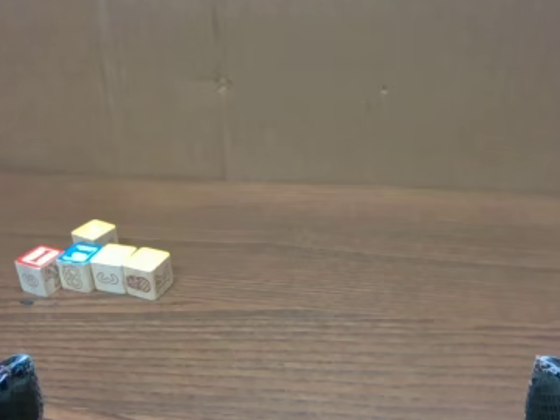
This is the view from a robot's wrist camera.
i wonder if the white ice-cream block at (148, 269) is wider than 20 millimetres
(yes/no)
Yes
